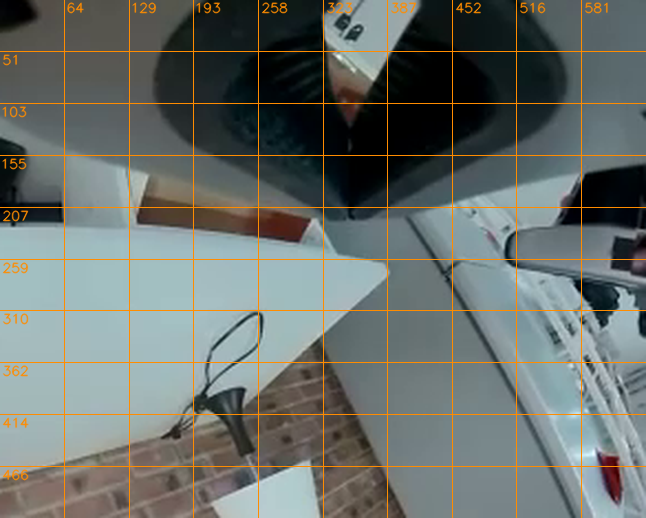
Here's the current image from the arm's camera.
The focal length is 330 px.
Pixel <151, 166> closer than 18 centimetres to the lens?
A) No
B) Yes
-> B)
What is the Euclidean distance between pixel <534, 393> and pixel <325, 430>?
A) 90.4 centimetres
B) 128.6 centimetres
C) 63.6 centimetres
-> C)
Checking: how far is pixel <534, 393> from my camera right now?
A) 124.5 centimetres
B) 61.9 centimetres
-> B)
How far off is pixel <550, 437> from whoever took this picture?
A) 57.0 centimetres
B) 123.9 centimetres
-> A)
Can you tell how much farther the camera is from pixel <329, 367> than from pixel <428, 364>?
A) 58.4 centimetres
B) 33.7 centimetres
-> B)
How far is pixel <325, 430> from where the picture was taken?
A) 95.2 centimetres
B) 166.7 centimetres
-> A)
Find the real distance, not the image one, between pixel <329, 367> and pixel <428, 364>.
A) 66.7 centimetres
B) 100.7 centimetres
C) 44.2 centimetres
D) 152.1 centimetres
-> C)
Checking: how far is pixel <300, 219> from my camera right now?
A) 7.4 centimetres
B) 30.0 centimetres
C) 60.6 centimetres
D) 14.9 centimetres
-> C)
